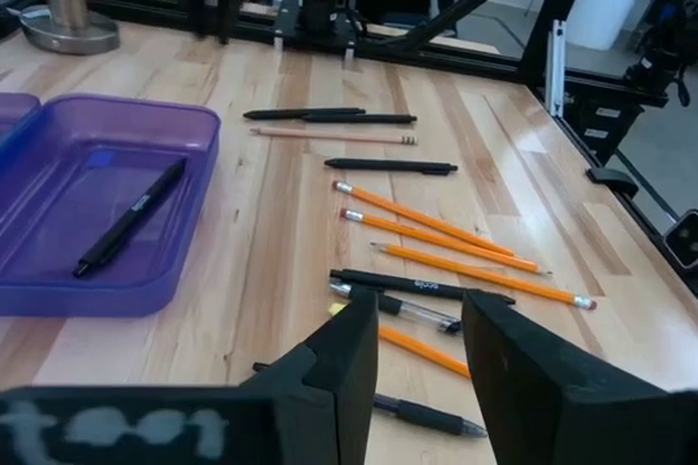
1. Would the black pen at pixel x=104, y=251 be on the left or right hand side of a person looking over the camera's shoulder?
left
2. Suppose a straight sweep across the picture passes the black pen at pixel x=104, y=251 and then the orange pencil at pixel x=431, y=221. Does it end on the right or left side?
right
